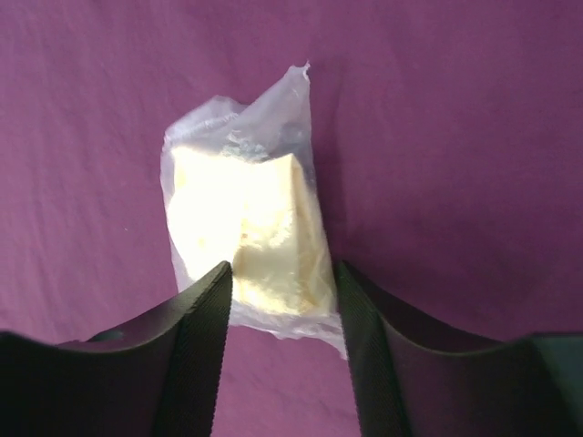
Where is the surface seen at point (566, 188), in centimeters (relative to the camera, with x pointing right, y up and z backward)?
(7.8, 0.8, -9.8)

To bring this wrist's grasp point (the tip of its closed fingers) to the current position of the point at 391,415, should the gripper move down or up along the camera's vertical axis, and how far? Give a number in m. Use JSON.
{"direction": "down", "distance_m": 0.020}

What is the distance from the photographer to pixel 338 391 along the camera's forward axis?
0.511 ft

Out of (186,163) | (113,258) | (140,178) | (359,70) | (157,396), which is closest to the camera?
(157,396)

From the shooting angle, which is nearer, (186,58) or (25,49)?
(186,58)

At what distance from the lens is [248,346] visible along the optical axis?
0.183m

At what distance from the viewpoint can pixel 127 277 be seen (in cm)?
23.8

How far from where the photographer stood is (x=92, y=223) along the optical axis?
252mm

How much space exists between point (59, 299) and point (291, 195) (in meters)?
0.284

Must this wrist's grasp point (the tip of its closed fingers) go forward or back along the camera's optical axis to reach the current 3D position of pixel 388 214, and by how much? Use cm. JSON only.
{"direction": "back", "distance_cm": 2.1}

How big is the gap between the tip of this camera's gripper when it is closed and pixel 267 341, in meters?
0.050

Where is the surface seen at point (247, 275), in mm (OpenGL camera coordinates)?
(-16, -24, -142)

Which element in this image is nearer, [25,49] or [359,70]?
[359,70]

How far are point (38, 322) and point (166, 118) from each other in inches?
11.39

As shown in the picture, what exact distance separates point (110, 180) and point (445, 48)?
20.6cm

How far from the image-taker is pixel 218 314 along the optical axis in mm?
96

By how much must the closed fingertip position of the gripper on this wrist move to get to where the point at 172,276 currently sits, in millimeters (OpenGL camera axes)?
(-67, -15, -60)

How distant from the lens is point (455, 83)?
0.108 m

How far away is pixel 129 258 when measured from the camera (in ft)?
0.763

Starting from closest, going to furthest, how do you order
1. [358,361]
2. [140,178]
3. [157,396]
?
[157,396] < [358,361] < [140,178]

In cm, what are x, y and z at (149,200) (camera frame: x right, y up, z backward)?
(-8.2, 1.0, -20.9)

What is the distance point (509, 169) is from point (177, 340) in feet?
0.336

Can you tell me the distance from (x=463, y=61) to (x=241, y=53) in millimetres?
89

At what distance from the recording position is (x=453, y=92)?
0.109 meters

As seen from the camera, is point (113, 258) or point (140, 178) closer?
point (140, 178)

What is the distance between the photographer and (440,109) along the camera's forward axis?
0.112 metres

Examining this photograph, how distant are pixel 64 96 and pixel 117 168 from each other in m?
0.076
